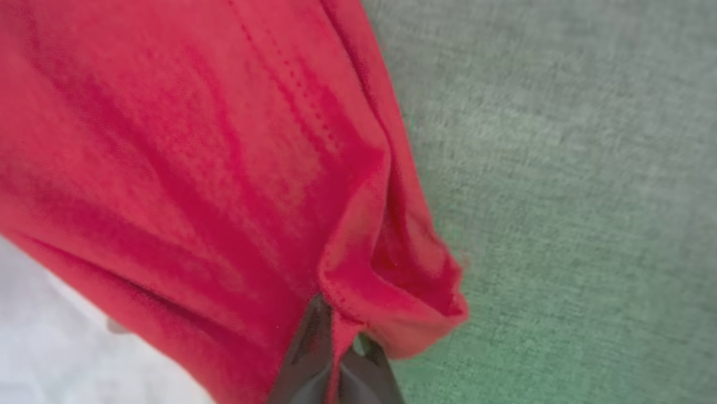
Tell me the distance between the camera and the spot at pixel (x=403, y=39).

About 8.9cm.

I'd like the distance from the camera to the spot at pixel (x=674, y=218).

About 8.8cm.

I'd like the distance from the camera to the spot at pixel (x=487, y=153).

About 9.0cm.

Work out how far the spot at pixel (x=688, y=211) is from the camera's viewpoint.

About 8.8cm.

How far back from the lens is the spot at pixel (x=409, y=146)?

About 9.2cm.

